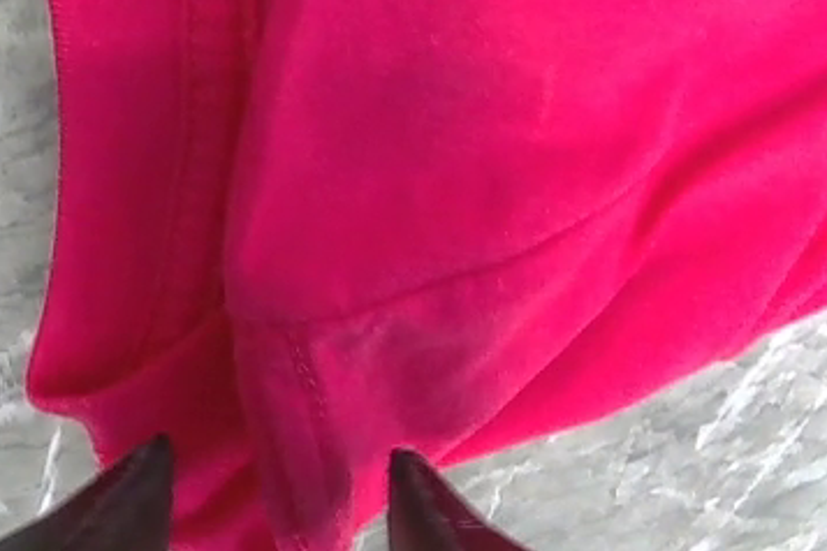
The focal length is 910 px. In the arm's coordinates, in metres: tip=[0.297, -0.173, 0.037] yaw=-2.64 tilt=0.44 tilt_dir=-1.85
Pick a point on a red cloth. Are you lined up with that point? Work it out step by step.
Red cloth: pixel (473, 126)
Spot straight below the gripper: (275, 459)
Error right in the picture ≈ 0.035 m
Error up in the picture ≈ 0.050 m
Picture right, in the arm's axes = (cos(yaw), sin(yaw)) = (cos(-2.64), sin(-2.64)) = (-0.877, -0.481)
Picture up, in the arm's axes = (-sin(yaw), cos(yaw)) = (0.481, -0.877)
Move = error right × picture right + error up × picture up = 0.035 × (-0.877, -0.481) + 0.050 × (0.481, -0.877) = (-0.007, -0.061) m
Goal = tip + move = (0.297, -0.173) + (-0.007, -0.061) = (0.290, -0.234) m
Distance to move = √((-0.007)² + (-0.061)²) = 0.061 m
Lined up (within 0.02 m)? 0.061 ≥ 0.02, so no
